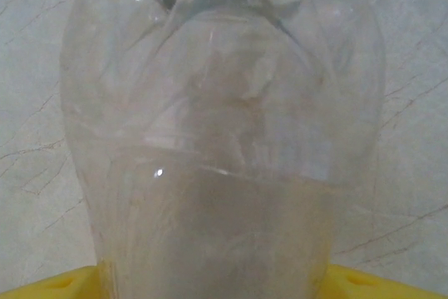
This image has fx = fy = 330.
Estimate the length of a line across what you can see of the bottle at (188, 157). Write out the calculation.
True span: about 10.0 cm
Opposite edges: (73, 157), (367, 157)
Span in pixels = 367 - 73 = 294 px
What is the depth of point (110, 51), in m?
0.108
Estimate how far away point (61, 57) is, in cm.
11.3
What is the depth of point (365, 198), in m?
0.099
